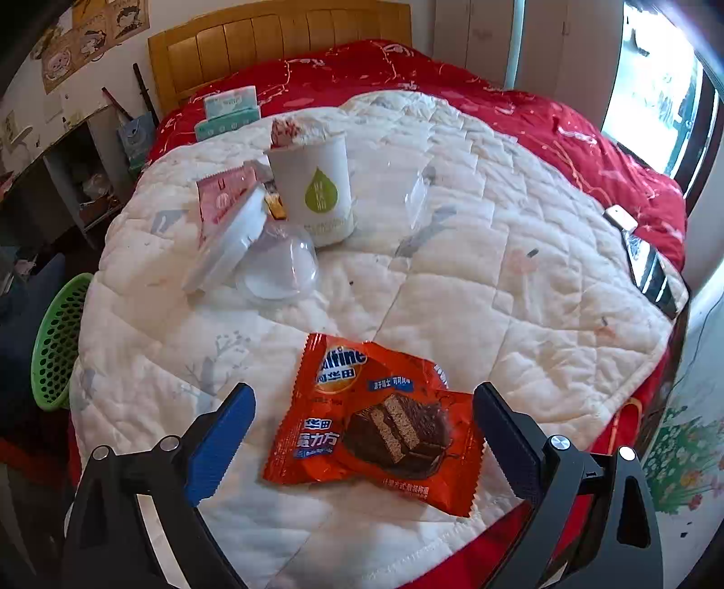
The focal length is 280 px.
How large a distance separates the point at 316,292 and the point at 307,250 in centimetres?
3.4

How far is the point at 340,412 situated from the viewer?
4.61 inches

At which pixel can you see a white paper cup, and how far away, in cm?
(317,186), 17.7 cm

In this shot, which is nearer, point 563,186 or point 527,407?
point 527,407

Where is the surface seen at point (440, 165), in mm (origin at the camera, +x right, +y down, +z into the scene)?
(103, -188, 321)

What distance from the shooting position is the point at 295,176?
172 millimetres

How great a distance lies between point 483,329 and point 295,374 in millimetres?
116

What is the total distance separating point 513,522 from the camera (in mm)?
96

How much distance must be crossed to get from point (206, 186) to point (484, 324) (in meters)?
0.30

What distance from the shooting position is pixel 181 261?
0.20 m

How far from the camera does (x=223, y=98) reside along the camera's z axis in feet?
1.37

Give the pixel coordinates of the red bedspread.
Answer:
(588,136)

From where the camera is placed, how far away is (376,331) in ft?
0.56

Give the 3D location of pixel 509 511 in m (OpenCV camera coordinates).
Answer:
(0.077, 0.104, 0.100)

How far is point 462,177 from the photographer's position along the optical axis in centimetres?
30.4

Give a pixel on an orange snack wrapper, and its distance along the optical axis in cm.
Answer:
[376,417], 11.4 cm

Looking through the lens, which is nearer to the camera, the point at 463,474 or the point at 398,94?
the point at 463,474

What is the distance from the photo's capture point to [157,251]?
0.21 meters

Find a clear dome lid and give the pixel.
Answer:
(278, 267)

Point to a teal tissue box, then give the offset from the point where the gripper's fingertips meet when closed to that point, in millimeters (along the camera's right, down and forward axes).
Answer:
(227, 108), offset (-294, -476, 312)

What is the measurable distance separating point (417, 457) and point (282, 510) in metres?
0.07

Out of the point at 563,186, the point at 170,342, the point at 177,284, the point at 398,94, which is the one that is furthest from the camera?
the point at 398,94

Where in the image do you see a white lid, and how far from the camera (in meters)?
[226,245], 0.142 meters
